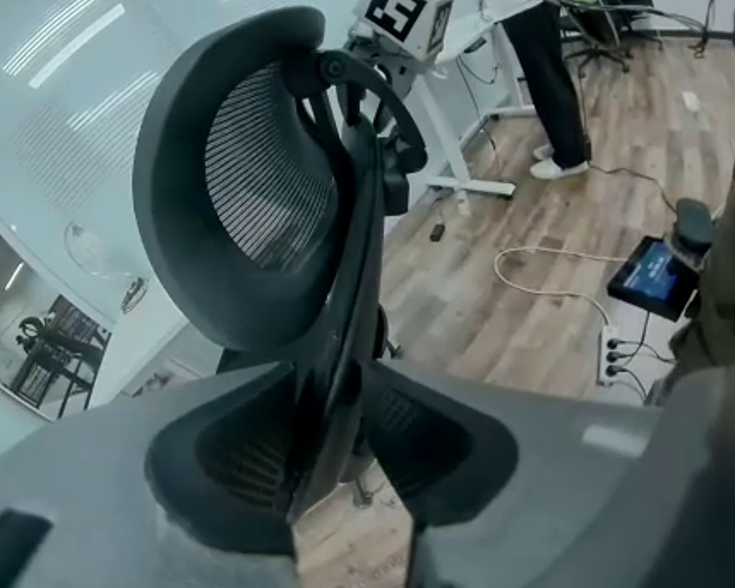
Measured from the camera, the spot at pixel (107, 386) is 0.533 metres away.
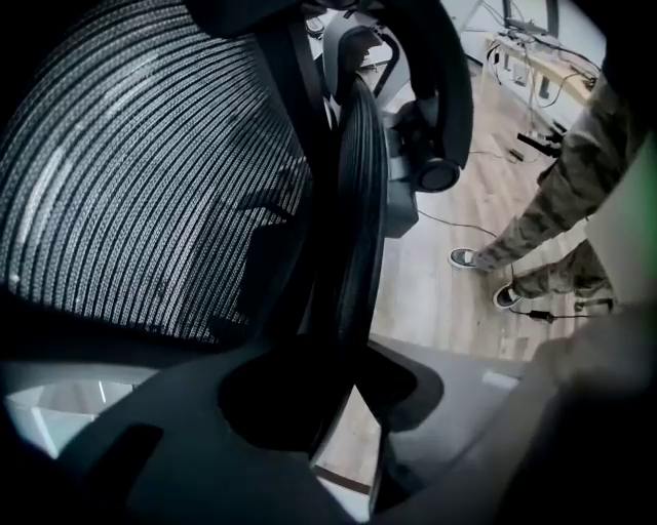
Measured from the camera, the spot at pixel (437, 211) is 0.819 metres away.
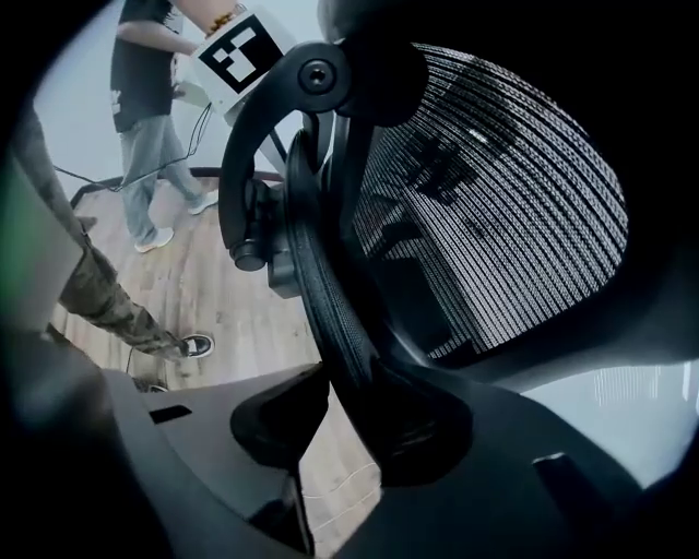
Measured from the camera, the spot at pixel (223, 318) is 0.738 metres away.
